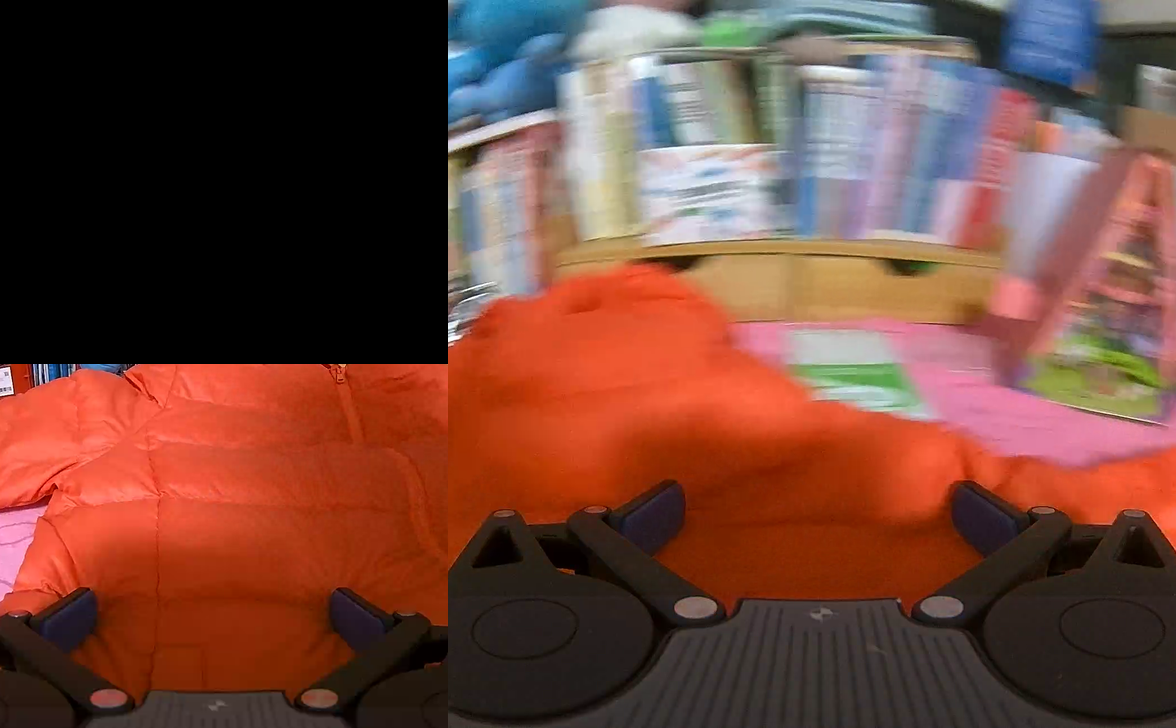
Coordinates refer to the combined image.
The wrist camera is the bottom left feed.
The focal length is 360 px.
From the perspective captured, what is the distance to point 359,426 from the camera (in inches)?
10.72

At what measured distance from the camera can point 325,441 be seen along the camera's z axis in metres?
0.237

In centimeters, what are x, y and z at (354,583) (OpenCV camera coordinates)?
(5.6, 1.7, 14.9)

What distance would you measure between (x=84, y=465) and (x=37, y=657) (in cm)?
14.9

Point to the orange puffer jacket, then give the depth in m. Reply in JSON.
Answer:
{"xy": [264, 494], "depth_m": 0.183}

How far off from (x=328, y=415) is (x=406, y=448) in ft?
0.246

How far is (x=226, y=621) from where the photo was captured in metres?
0.136

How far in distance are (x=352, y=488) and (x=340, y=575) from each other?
0.063 metres

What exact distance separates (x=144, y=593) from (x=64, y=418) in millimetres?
158

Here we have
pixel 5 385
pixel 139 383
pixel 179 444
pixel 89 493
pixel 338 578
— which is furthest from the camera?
pixel 5 385

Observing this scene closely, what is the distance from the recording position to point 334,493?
0.186m

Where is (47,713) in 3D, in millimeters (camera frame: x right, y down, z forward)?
(-30, 30, 52)

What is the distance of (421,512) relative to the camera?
7.18 inches

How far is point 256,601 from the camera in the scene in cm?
14.3

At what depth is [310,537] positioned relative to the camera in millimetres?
165

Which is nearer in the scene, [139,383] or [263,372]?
[139,383]

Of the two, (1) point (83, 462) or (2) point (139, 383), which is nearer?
(1) point (83, 462)

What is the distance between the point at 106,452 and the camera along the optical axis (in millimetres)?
207
